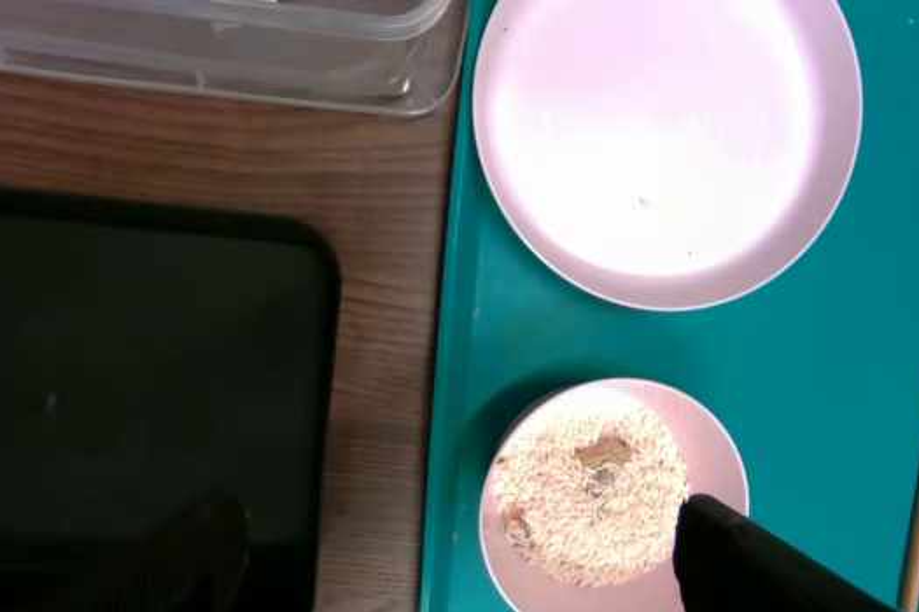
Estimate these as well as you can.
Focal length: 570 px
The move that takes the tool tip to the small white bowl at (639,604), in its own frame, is three inches right, six inches down and four inches forward.
